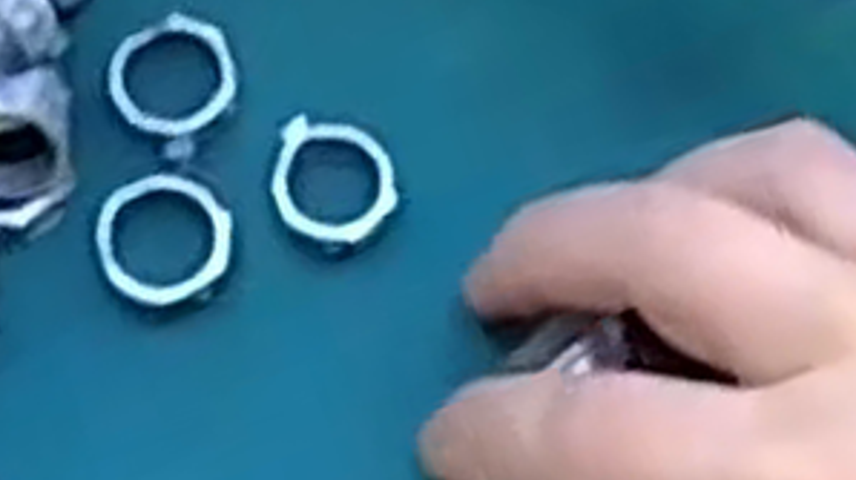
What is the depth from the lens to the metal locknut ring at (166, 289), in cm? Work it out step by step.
Edges: (92, 238), (235, 238)
Physical size across the view: about 2.4 cm
Size in the image = 235 - 92 = 143 px
Focal length: about 2140 px
Depth = focal length * physical size / size in the image = 2140 * 2.4 / 143 = 35.9 cm
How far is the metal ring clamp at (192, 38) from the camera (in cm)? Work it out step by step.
Edges: (105, 79), (239, 79)
Physical size across the view: about 2.3 cm
Size in the image = 239 - 105 = 134 px
Depth = focal length * physical size / size in the image = 2140 * 2.3 / 134 = 36.7 cm
